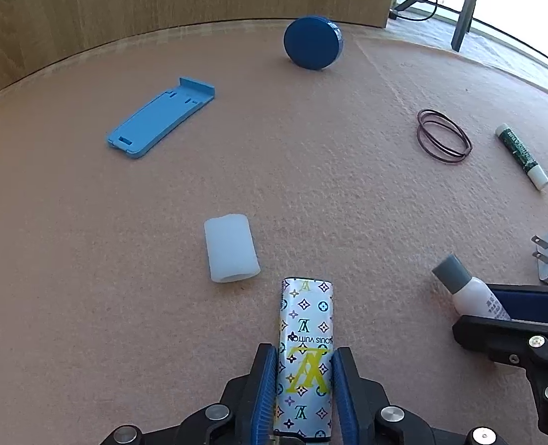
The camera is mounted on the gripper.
From the viewpoint of this photo, the spot at 371,140 is 19.8 cm away.
Seen from the camera, the spot at 84,235 lies at a depth of 14.8 cm.
Of the spot at 64,205 and the spot at 369,413, the more distant from the viewpoint is the spot at 64,205.
The estimated distance from the spot at 371,140 to the spot at 179,395 is 18.9 cm.
Depth comparison of the spot at 179,395 and the spot at 357,17: the farther is the spot at 357,17.
Measured in 3D, the distance from the spot at 64,205 to the spot at 84,235 is 3.4 cm.
From where the picture was taken, the spot at 418,43 is about 32.9 cm away.
